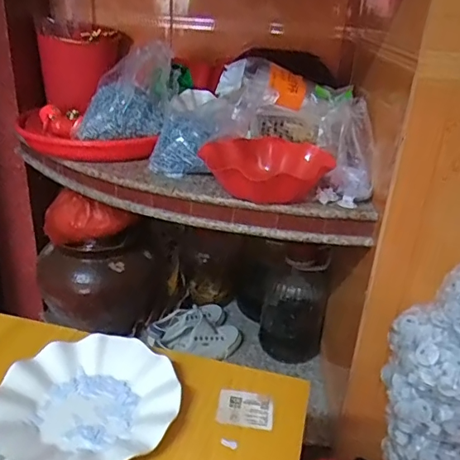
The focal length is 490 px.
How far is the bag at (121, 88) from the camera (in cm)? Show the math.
Opposite edges: (158, 40), (111, 139)
Physical span ≈ 21.8 cm
Span in the image = sqrt((158 - 111)^2 + (139 - 40)^2) = 110 px
Depth = focal length * physical span / span in the image = 490 * 21.8 / 110 = 97.1 cm
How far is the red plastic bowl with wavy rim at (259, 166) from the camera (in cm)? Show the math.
Opposite edges: (201, 159), (335, 159)
Physical span ≈ 23.9 cm
Span in the image = 335 - 201 = 134 px
Depth = focal length * physical span / span in the image = 490 * 23.9 / 134 = 87.4 cm
